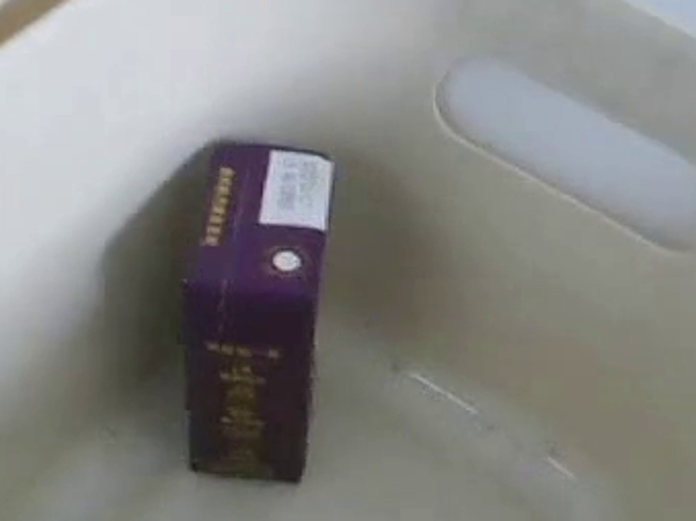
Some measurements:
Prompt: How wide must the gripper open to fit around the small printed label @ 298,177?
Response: 1.5 cm

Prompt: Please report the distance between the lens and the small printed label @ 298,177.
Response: 23.8 cm

